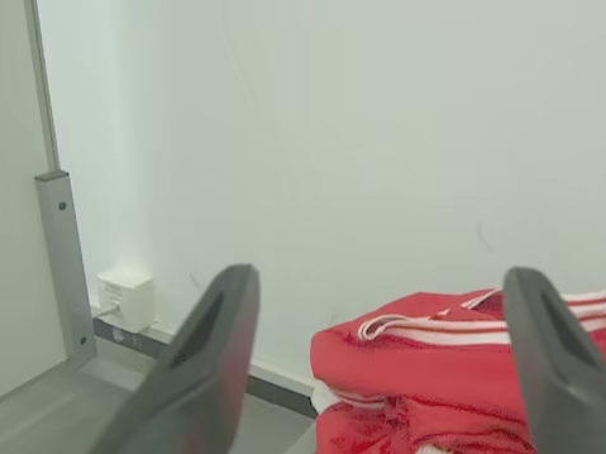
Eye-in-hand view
Compare the depth of the spot at <338, 431> and the spot at <529, 195>. Which is farther?
Answer: the spot at <529, 195>
What's the depth of the garment at pixel <432, 420> in this frame? Use mm.
Answer: approx. 328 mm
Please report the distance between the lens and the spot at <157, 311>. Use mm.
Answer: approx. 1117 mm
What's the distance to the spot at <482, 242> from the camera position? Use mm.
Answer: approx. 733 mm
Looking at this photo, what's the depth of the spot at <490, 138>? Use mm.
Answer: approx. 693 mm
Estimate how far from the lens the spot at <258, 17> is. Use mm.
Answer: approx. 825 mm
Using depth, how far is the spot at <490, 138> from the garment at pixel <432, 420>? Use mm.
Answer: approx. 444 mm
Is the spot at <410, 36> less than 400 mm out from the lens?
Answer: nope
